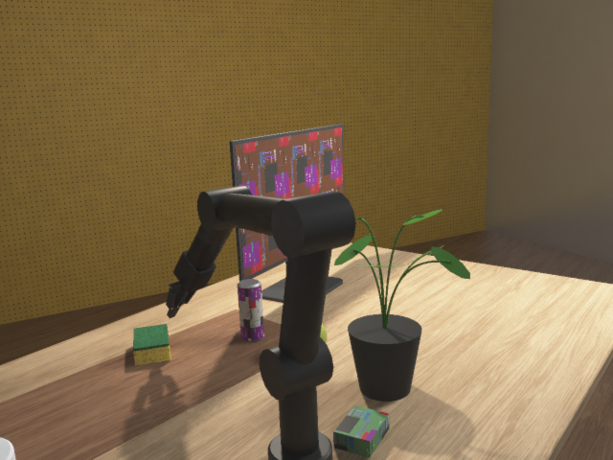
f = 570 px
how about pixel <287, 193>, is it farther than 300 centimetres from the camera
Write 1 for yes and 0 for no.
0

What's the range from the camera to the can located at <250, 310>? Tell me briefly.
It's roughly 125.3 centimetres from the lens.

Give an estimate of the distance between the can located at <250, 310> and the sponge located at <151, 344>. Tell me briefly.
~21.8 centimetres

Work out whether the sponge located at <151, 344> or the box located at <361, 431> is the more distant one. Tell me briefly.
It's the sponge.

Give the depth of pixel <365, 390> relative to the camera. Tell me briefly.
103.0 centimetres, roughly.

What is the direct line distance between pixel <287, 193> and the box located at <361, 431>? Tell me briefly.
74.4 centimetres or so.

